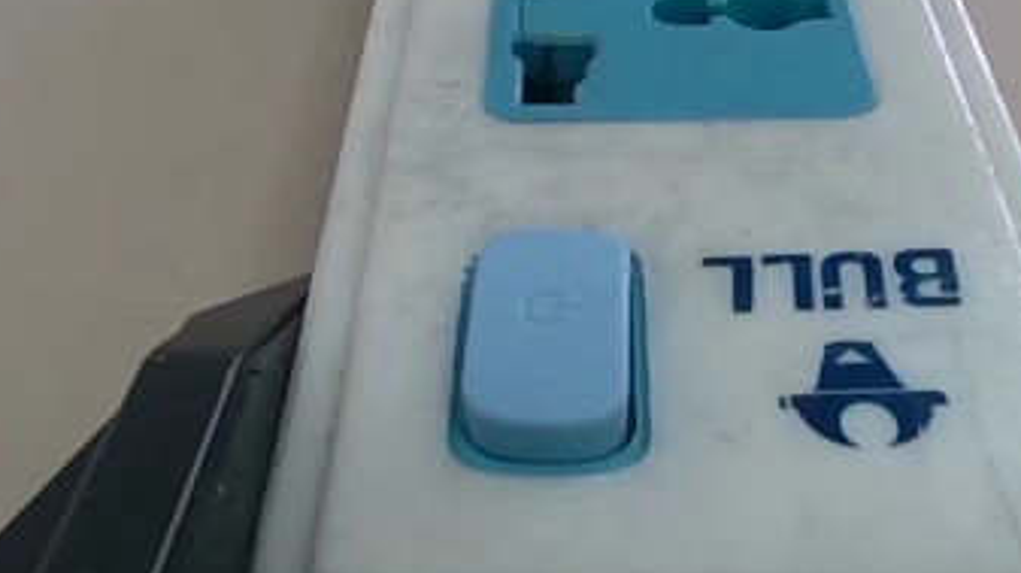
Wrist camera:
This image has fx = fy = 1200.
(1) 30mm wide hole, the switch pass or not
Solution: yes
